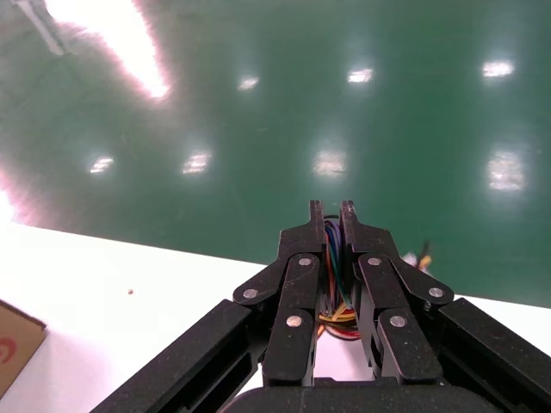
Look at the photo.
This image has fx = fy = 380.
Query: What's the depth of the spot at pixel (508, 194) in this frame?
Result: approx. 50.3 cm
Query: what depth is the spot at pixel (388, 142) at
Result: approx. 61.8 cm
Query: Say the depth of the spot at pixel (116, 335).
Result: approx. 51.8 cm
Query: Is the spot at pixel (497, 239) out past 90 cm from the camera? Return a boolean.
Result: false
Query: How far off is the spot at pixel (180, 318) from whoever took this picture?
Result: approx. 50.6 cm
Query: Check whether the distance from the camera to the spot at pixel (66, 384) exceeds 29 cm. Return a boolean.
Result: true
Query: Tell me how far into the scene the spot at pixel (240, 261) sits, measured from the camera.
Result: approx. 54.0 cm
